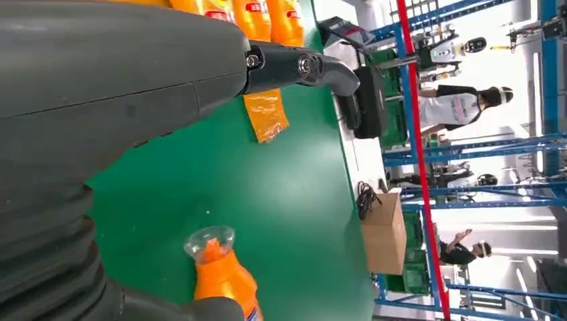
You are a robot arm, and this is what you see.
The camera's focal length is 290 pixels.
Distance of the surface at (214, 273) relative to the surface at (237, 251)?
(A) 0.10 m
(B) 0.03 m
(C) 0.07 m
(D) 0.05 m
(A) 0.10 m
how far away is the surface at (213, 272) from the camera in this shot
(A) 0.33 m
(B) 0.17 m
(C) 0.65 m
(A) 0.33 m
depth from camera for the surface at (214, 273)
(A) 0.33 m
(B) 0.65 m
(A) 0.33 m
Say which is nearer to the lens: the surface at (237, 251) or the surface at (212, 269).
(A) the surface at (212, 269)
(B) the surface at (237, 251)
(A) the surface at (212, 269)
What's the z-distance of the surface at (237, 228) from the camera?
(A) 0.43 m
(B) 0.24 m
(A) 0.43 m
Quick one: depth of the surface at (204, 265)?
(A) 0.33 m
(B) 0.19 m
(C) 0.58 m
(A) 0.33 m
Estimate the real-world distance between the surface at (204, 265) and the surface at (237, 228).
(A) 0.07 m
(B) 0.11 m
(B) 0.11 m
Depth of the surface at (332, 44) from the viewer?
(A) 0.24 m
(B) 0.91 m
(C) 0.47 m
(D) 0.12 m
(B) 0.91 m
